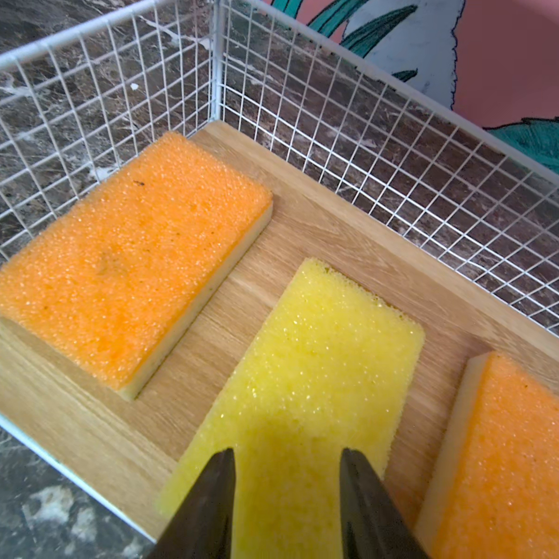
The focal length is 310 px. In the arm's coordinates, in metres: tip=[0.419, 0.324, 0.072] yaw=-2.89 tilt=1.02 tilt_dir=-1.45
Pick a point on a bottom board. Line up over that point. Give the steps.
Bottom board: pixel (119, 441)
Going straight down, the gripper lands at: (269, 472)
Offset right in the image ≈ -0.057 m
Offset up in the image ≈ 0.012 m
Image right, in the arm's axes = (cos(yaw), sin(yaw)) = (cos(-2.89), sin(-2.89)) = (-0.969, -0.249)
Image up, in the arm's axes = (-sin(yaw), cos(yaw)) = (0.249, -0.969)
Move = offset right · image right + offset up · image up = -0.057 · (-0.969, -0.249) + 0.012 · (0.249, -0.969) = (0.058, 0.003) m
Target = tip + move = (0.419, 0.324) + (0.058, 0.003) = (0.477, 0.327) m
Distance to move = √(0.058² + 0.003²) = 0.058 m
Lined up before moving (within 0.02 m)? 0.058 ≥ 0.02, so no
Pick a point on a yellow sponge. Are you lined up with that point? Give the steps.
Yellow sponge: pixel (311, 397)
Going straight down, the gripper lands at: (269, 472)
Offset right in the image ≈ 0.017 m
Offset up in the image ≈ 0.026 m
Image right, in the arm's axes = (cos(yaw), sin(yaw)) = (cos(-2.89), sin(-2.89)) = (-0.969, -0.249)
Image up, in the arm's axes = (-sin(yaw), cos(yaw)) = (0.249, -0.969)
Move = offset right · image right + offset up · image up = 0.017 · (-0.969, -0.249) + 0.026 · (0.249, -0.969) = (-0.010, -0.029) m
Target = tip + move = (0.419, 0.324) + (-0.010, -0.029) = (0.409, 0.295) m
Distance to move = √((-0.010)² + (-0.029)²) = 0.031 m
Lined up (within 0.02 m)? 0.031 ≥ 0.02, so no
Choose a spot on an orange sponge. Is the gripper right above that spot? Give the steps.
Orange sponge: pixel (109, 284)
Going straight down, the gripper lands at: (269, 472)
Offset right in the image ≈ -0.068 m
Offset up in the image ≈ 0.065 m
Image right, in the arm's axes = (cos(yaw), sin(yaw)) = (cos(-2.89), sin(-2.89)) = (-0.969, -0.249)
Image up, in the arm's axes = (-sin(yaw), cos(yaw)) = (0.249, -0.969)
Move = offset right · image right + offset up · image up = -0.068 · (-0.969, -0.249) + 0.065 · (0.249, -0.969) = (0.082, -0.046) m
Target = tip + move = (0.419, 0.324) + (0.082, -0.046) = (0.501, 0.278) m
Distance to move = √(0.082² + (-0.046)²) = 0.094 m
Lined up (within 0.02 m)? 0.094 ≥ 0.02, so no
